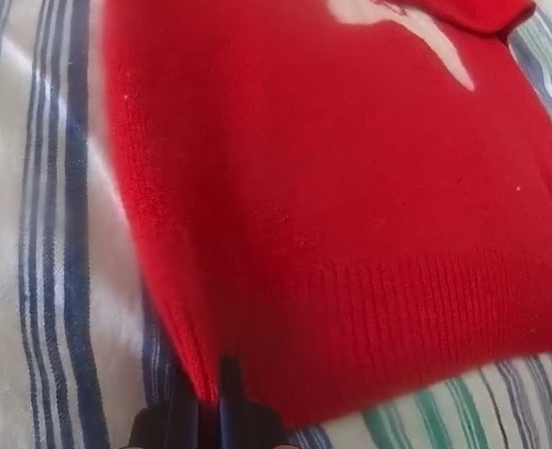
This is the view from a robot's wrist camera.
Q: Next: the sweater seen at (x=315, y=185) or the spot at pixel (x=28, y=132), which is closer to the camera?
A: spot at pixel (x=28, y=132)
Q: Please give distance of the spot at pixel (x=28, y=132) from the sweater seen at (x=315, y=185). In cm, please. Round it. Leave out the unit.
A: 9
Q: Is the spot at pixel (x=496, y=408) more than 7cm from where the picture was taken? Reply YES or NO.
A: YES
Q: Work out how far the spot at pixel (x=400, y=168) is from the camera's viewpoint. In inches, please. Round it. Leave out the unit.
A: 7
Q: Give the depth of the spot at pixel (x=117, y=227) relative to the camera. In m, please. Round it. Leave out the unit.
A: 0.10
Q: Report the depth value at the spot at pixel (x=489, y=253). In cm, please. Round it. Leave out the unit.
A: 18
